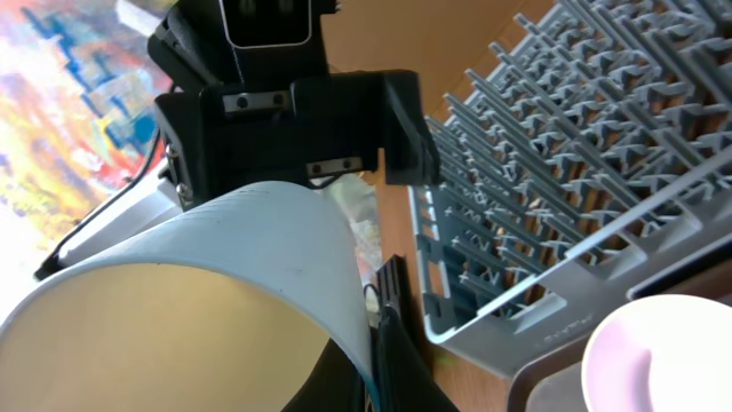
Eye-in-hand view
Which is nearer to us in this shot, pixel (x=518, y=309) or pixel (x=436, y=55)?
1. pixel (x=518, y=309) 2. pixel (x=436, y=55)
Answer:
1
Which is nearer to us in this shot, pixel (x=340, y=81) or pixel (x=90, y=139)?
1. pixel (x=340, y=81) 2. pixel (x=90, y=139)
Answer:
1
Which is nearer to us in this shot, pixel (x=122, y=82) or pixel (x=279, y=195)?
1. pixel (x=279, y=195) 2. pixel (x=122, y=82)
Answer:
1
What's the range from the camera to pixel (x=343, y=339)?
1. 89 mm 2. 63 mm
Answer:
2
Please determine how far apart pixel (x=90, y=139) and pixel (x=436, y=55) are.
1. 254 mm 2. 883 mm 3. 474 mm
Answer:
2
